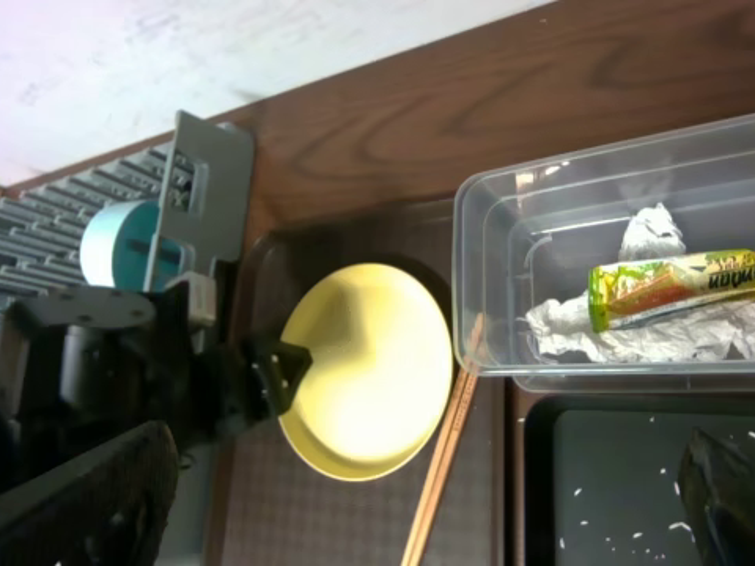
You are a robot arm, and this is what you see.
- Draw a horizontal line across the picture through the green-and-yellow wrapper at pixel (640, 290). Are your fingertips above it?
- No.
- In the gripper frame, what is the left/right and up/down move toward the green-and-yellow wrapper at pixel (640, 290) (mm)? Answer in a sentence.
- It's 141 mm right and 72 mm down in the gripper's frame.
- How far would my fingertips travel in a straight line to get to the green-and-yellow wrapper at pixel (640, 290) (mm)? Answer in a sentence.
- The gap from the gripper tips to the green-and-yellow wrapper at pixel (640, 290) is around 279 mm.
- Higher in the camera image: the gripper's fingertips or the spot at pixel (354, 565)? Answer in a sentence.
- The gripper's fingertips are higher in the camera image.
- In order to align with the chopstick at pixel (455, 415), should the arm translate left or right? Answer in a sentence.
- Measured against the claw, the chopstick at pixel (455, 415) lies right.
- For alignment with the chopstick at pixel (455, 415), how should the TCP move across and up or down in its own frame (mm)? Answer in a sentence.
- It's 25 mm right and 195 mm down in the gripper's frame.
